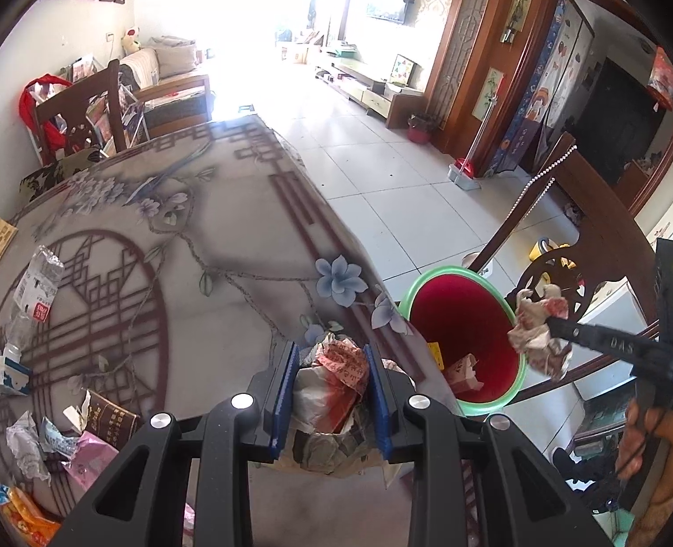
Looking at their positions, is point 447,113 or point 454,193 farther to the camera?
point 447,113

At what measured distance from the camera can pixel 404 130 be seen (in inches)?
89.53

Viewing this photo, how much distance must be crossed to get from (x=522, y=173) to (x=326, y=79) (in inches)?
102.43

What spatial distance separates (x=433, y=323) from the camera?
0.485 m

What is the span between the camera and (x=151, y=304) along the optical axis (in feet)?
0.812

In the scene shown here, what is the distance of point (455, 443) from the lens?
0.057 metres

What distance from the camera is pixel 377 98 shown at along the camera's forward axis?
2193 millimetres

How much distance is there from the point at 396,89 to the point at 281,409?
2652mm

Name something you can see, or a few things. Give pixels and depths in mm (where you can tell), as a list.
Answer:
- small carton (1, 375)
- floral cloth (176, 260): 284 mm
- crumpled red-and-white wrapper (338, 384): 96 mm
- carved wooden chair (588, 234)
- crushed plastic bottle (32, 296)

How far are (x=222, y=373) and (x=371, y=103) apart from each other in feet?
9.016

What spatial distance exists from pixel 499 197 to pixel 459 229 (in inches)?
30.13

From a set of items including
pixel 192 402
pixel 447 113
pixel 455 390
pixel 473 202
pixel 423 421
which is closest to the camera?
pixel 423 421

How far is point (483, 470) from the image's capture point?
5.1cm

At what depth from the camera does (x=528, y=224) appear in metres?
1.747

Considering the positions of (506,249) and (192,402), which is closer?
(192,402)

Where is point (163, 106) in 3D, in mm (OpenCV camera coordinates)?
(-1212, -1204, 1373)

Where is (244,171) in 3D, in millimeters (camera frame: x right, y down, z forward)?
(-144, -164, 394)

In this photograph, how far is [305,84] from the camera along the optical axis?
2.830 meters
